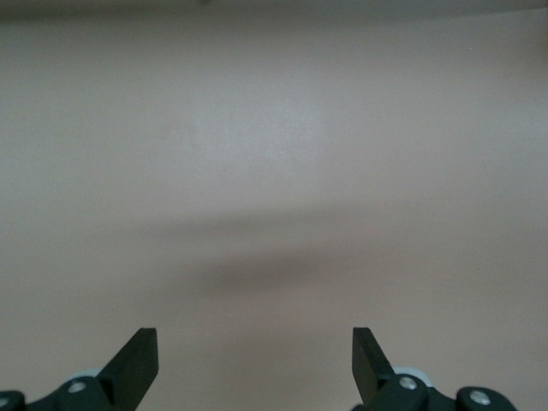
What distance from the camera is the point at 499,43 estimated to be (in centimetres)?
52.4

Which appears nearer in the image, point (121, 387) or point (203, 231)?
point (121, 387)

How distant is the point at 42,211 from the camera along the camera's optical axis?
1.692 ft

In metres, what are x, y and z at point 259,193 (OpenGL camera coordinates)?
(-0.027, 0.024, -0.525)

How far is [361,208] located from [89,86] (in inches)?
18.17

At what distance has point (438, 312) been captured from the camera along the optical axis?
56.0 centimetres

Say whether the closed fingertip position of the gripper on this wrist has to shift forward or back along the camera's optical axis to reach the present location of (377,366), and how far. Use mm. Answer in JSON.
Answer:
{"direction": "back", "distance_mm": 47}

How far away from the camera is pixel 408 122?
51.5 centimetres

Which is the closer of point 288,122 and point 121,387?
point 121,387

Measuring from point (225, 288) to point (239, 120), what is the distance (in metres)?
0.27

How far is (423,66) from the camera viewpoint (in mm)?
514

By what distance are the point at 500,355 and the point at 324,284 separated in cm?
34.4

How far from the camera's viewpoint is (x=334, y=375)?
572 mm

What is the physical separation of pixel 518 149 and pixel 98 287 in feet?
2.37

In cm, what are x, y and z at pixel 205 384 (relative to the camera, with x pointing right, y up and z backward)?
(-12.1, -30.0, -56.5)

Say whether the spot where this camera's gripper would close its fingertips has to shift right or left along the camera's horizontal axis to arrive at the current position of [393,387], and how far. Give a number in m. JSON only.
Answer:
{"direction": "right", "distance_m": 0.047}

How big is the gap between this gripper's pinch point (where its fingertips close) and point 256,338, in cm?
42.6

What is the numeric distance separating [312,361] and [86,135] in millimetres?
518

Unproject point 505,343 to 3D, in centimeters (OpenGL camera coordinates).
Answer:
(40.3, -23.7, -57.8)

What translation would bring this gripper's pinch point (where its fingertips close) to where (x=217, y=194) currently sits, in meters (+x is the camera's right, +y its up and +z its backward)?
(-0.084, 0.085, -0.364)

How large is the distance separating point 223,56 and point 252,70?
48 millimetres

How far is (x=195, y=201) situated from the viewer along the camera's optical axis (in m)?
0.53

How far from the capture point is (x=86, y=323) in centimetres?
54.6

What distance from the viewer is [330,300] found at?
1.821 feet

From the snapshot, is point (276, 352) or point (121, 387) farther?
point (276, 352)
